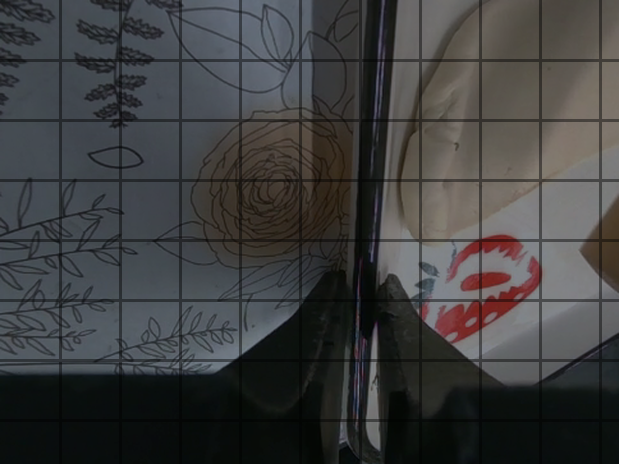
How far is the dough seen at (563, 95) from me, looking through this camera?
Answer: 14.7 cm
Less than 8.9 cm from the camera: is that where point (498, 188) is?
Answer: No
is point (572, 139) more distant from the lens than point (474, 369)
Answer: Yes
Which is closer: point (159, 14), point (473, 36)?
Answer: Point (159, 14)
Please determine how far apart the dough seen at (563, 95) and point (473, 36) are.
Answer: 4.3 cm
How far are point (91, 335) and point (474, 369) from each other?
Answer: 8.3 cm
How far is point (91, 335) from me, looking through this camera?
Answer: 12.4 cm
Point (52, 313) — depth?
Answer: 11.6 cm
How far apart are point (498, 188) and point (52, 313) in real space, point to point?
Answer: 11.7 cm
